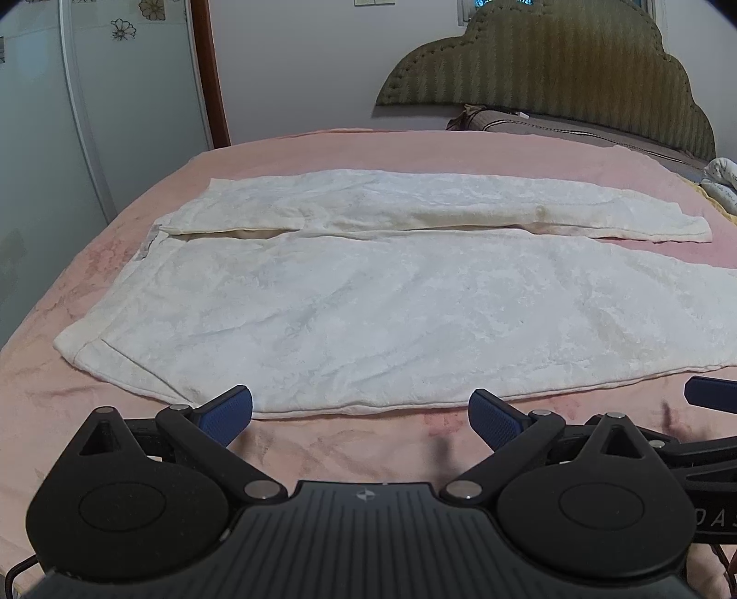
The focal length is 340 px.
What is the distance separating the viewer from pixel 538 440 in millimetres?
81

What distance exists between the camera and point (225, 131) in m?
1.312

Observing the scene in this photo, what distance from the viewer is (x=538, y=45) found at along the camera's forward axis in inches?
38.32

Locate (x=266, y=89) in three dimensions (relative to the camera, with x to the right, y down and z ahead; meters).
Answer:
(-0.437, -0.965, 1.224)

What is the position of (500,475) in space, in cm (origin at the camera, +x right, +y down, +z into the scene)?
(3.0, 3.6, 6.7)

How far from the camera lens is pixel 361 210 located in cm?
32.8

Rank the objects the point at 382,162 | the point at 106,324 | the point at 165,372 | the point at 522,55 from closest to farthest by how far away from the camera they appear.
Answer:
the point at 165,372, the point at 106,324, the point at 382,162, the point at 522,55

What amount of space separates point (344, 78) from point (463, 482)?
152.4 cm

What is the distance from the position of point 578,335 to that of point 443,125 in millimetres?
1366

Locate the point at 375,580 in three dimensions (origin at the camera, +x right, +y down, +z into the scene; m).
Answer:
(0.001, 0.040, 0.040)

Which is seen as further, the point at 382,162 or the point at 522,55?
the point at 522,55

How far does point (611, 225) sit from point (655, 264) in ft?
0.278

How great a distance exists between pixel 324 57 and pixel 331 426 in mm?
1479

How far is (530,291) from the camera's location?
0.248 metres

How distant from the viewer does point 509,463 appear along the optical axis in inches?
2.82

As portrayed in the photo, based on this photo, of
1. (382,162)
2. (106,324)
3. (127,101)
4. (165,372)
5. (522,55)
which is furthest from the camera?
(522,55)

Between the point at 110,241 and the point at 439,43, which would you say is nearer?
the point at 110,241

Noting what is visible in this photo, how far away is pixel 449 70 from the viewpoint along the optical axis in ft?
3.664

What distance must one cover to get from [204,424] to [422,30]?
1533 mm

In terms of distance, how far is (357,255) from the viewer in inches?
11.39

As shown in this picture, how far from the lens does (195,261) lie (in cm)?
29.7

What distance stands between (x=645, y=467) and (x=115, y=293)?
14.60 inches
